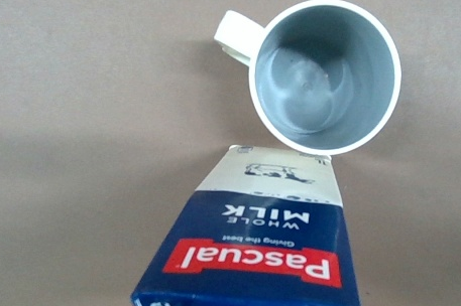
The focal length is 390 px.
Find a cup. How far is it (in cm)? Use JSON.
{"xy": [325, 72], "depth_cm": 29.8}
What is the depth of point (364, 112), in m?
0.256
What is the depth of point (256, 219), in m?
0.154
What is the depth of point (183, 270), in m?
0.121
